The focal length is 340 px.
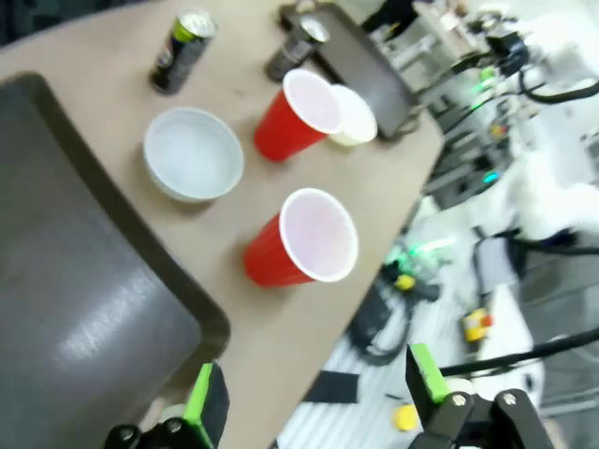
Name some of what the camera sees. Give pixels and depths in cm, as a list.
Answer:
- tray (66, 299): 25.5 cm

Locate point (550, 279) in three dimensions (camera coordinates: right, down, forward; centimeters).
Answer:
(275.1, 53.9, 296.6)

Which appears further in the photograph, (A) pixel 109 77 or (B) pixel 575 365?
(B) pixel 575 365

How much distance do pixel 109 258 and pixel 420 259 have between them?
2.531ft

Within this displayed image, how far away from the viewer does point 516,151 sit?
6.705ft

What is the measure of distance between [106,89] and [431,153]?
75.4 cm

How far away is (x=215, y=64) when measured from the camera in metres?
0.47

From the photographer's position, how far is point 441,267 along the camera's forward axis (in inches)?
34.31

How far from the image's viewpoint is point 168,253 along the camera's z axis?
310mm

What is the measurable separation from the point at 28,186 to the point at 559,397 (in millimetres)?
3330

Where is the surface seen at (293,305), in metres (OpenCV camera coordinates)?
(-0.007, 0.094, 0.415)

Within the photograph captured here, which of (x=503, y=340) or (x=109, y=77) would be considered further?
(x=503, y=340)

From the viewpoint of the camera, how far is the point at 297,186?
0.49m

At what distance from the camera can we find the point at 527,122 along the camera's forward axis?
2.15 metres

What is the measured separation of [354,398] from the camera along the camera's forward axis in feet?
1.90

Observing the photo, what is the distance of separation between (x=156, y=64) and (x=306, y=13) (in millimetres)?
498

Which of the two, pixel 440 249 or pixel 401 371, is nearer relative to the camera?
pixel 401 371

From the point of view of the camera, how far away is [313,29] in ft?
1.51
